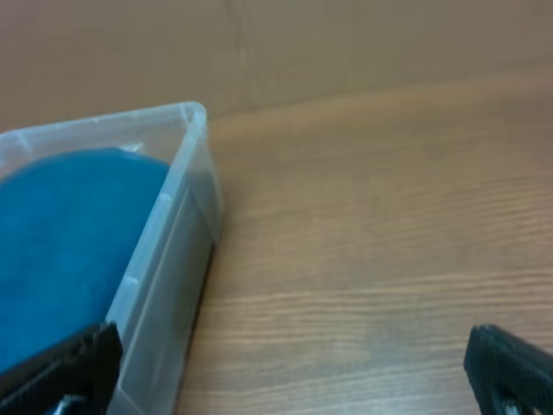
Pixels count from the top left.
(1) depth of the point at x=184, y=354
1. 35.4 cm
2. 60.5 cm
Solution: 1. 35.4 cm
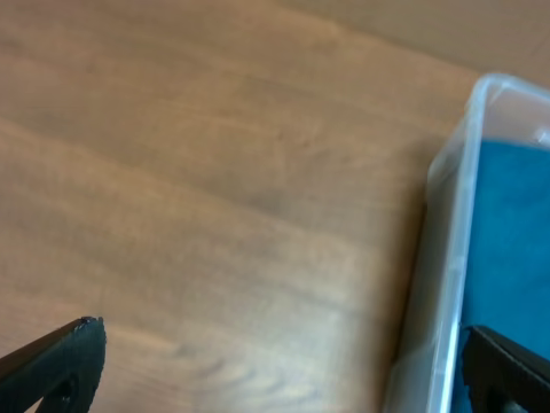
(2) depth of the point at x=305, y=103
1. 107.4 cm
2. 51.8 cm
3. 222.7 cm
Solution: 2. 51.8 cm
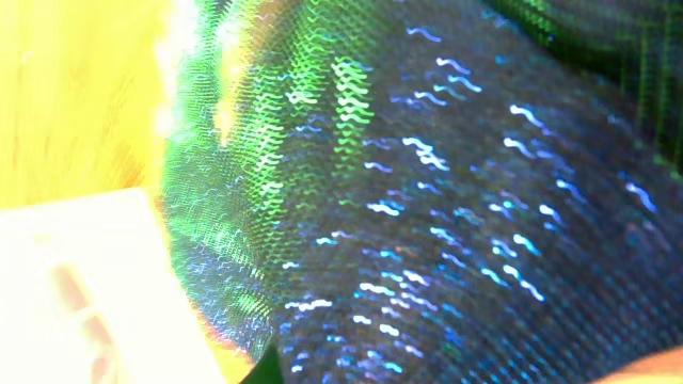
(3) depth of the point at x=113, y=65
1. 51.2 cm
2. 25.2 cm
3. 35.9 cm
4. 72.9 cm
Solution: 2. 25.2 cm
